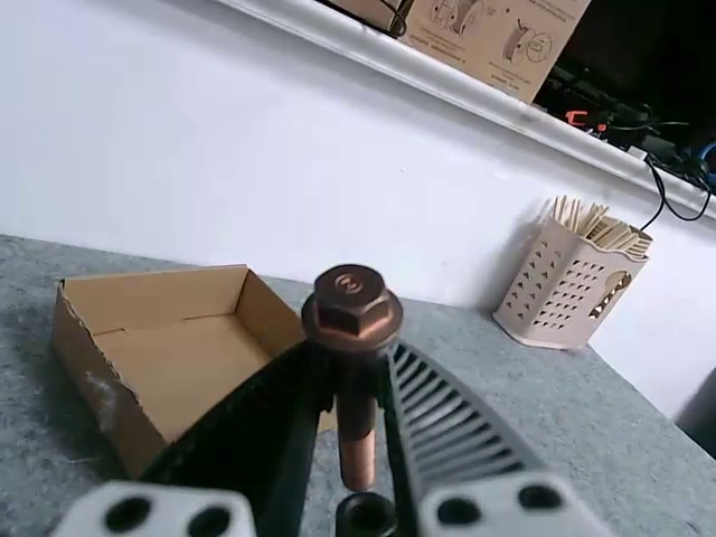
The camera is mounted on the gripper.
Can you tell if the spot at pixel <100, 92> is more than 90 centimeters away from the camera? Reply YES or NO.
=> NO.
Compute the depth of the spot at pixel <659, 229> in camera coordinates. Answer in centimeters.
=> Around 76.0 centimeters.
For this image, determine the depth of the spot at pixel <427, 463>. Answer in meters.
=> Around 0.089 meters.
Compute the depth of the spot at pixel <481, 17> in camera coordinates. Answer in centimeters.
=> Around 53.6 centimeters.
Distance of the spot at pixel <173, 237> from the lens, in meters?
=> Around 0.489 meters.
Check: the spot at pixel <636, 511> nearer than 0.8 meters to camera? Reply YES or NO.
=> YES.
